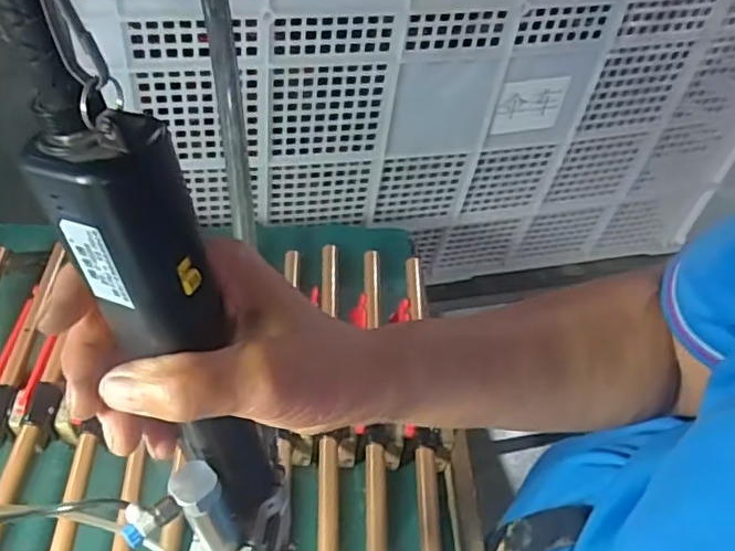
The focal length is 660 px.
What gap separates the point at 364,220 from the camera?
1.01m

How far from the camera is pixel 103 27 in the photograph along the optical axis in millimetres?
691

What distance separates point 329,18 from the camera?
29.11 inches

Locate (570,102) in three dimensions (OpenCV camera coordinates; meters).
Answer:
(0.278, -0.239, 0.940)

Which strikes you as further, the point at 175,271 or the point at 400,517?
the point at 400,517

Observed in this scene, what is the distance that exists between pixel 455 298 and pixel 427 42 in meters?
0.49

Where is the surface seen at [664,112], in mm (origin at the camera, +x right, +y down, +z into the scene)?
(439, -242, 1024)

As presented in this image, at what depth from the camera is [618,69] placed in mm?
926

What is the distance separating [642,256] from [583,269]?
0.13 meters

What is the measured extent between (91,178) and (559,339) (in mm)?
248

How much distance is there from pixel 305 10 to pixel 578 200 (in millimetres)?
604

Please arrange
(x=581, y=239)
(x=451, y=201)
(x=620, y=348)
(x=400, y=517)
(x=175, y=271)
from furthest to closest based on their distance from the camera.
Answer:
(x=581, y=239) → (x=451, y=201) → (x=400, y=517) → (x=620, y=348) → (x=175, y=271)

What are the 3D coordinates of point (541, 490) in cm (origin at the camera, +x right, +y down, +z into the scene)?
(11.9, 15.0, 46.2)

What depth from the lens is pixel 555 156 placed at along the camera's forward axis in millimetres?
1015

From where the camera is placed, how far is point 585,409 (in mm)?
365

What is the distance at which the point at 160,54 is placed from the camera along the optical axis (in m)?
0.73

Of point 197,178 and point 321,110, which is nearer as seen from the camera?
point 197,178

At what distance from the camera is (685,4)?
2.861 feet

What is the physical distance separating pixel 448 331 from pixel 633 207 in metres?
0.98

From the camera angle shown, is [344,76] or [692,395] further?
[344,76]

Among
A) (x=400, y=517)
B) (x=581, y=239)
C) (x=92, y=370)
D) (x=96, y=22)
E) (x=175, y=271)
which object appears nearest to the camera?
(x=175, y=271)

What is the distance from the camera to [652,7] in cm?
85.6

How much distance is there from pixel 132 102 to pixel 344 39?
25.8 cm
